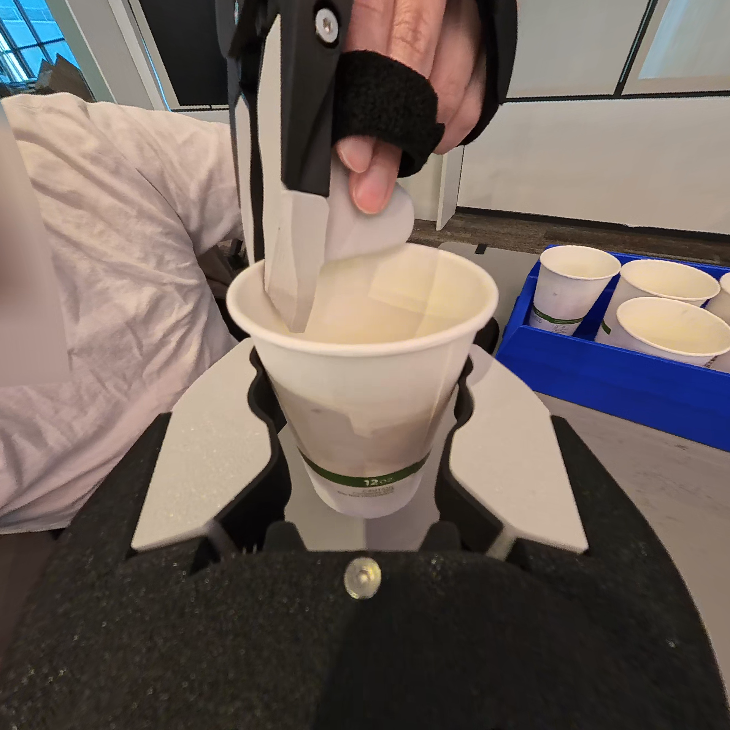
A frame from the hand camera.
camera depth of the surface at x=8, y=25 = 9.9 ft
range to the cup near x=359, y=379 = 0.3 ft
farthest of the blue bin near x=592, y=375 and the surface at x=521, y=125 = The surface at x=521, y=125
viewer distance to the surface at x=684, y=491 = 1.0 ft
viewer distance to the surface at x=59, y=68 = 10.5 ft
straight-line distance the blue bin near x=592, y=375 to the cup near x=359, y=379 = 1.2 ft
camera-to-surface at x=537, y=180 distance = 7.6 ft
